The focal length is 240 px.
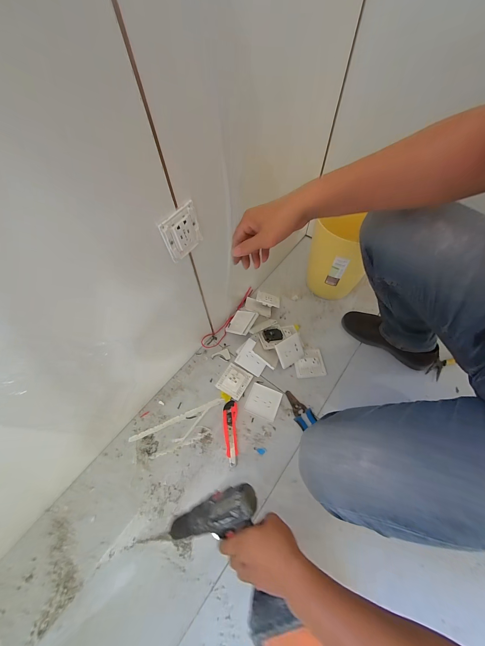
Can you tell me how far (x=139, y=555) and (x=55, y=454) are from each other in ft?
1.02

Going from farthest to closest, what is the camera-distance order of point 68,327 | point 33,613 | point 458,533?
point 33,613 → point 68,327 → point 458,533

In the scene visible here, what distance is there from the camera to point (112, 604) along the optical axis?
0.49 m

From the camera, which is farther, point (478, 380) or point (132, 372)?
point (132, 372)

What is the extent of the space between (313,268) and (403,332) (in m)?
0.32

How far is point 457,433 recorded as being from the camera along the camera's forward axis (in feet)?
1.12

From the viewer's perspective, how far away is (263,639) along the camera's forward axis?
0.38m

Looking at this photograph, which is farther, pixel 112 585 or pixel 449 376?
pixel 449 376

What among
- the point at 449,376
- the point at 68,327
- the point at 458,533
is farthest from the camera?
the point at 449,376

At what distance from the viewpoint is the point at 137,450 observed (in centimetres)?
63.8

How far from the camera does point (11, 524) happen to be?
54.9 cm

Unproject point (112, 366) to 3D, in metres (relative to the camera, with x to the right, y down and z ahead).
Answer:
(-0.260, 0.088, 0.485)

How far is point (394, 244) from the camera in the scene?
0.40 m

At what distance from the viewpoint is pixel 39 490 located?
57.9 centimetres

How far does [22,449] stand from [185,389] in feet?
1.29

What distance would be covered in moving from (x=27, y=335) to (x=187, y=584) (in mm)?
585

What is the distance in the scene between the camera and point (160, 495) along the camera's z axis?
1.938 feet

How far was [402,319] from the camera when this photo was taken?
22.42 inches

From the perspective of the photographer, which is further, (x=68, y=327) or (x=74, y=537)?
(x=74, y=537)

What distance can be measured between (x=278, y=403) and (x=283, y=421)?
48 mm

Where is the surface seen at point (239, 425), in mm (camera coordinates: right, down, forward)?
(-8, 278, 660)

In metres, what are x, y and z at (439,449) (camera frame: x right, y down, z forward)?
(0.262, 0.168, 0.323)

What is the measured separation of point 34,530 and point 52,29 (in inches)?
36.46
